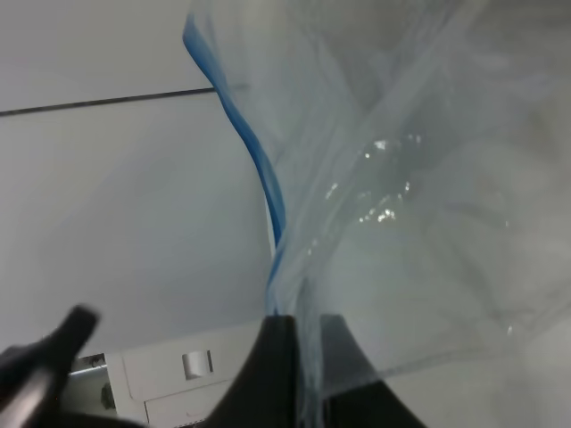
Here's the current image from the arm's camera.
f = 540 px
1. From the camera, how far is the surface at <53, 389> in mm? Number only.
92
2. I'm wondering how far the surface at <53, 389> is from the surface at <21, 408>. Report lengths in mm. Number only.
9
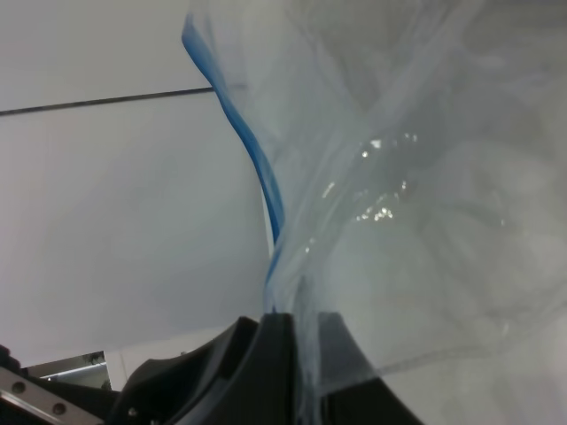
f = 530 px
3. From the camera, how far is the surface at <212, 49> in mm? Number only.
358
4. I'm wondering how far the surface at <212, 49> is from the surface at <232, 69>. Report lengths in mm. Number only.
22
